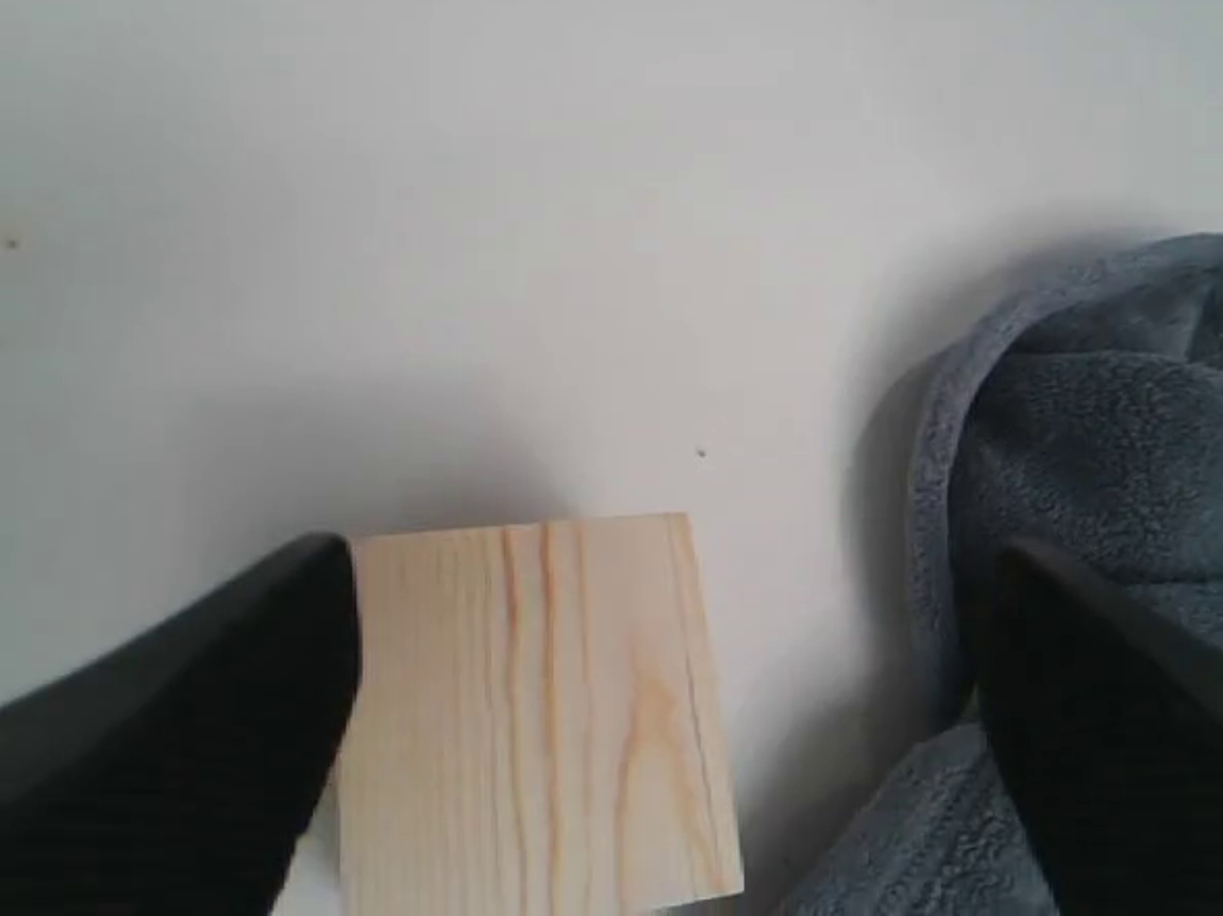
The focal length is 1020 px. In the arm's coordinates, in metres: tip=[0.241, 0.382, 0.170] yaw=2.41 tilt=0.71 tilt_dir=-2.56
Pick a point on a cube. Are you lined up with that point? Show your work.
Cube: pixel (533, 709)
Spot straight below the gripper: (550, 685)
Offset right in the picture ≈ -0.003 m
Offset up in the picture ≈ -0.004 m
Picture right, in the arm's axes = (cos(yaw), sin(yaw)) = (cos(2.41), sin(2.41)) = (-0.744, 0.668)
Picture up, in the arm's axes = (-sin(yaw), cos(yaw)) = (-0.668, -0.744)
Move = offset right * picture right + offset up * picture up = -0.003 * (-0.744, 0.668) + (-0.004) * (-0.668, -0.744) = (0.005, 0.001) m
New position = tip + move = (0.241, 0.382) + (0.005, 0.001) = (0.246, 0.383) m
Length of the move = sqrt(0.005^2 + 0.001^2) = 0.005 m
Lined up (within 0.02 m)? 0.005 < 0.02, so yes
